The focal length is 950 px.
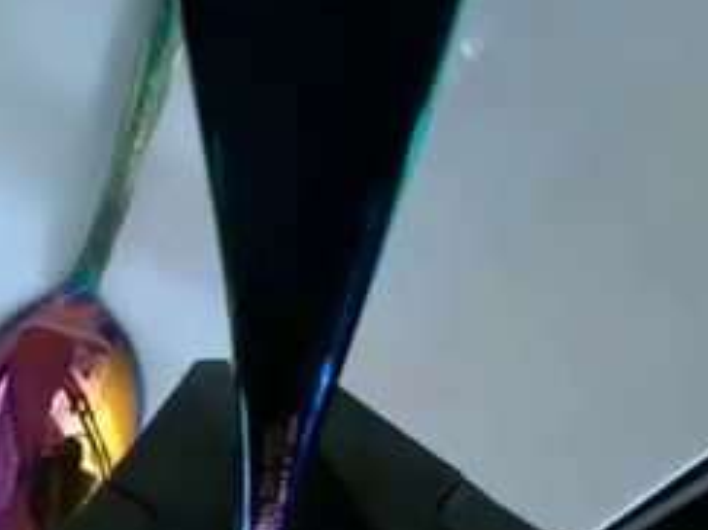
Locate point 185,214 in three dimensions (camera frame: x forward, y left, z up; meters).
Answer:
(0.167, 0.030, 0.009)

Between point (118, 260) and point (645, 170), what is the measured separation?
0.10 meters

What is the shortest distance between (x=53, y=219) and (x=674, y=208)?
0.12 meters

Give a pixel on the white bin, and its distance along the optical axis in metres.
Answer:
(622,176), 0.189 metres

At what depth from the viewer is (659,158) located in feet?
0.62

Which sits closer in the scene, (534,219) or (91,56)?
(91,56)

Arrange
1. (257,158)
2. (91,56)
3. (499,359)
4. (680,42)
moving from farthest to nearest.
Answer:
(499,359), (680,42), (91,56), (257,158)

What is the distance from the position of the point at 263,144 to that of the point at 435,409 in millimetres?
159

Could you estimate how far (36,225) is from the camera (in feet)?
0.52

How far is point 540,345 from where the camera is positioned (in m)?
0.21

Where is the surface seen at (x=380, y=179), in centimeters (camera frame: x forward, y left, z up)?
(6.7, -0.2, 0.6)

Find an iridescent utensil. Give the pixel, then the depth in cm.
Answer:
[319, 33], 6.0 cm

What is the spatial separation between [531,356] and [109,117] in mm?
108

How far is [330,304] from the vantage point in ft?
0.23

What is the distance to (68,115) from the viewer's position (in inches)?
5.76

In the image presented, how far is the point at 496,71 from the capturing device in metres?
0.17

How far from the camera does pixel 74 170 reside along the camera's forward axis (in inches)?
6.03

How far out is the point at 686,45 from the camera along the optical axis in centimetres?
17.5

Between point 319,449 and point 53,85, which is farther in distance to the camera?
point 53,85
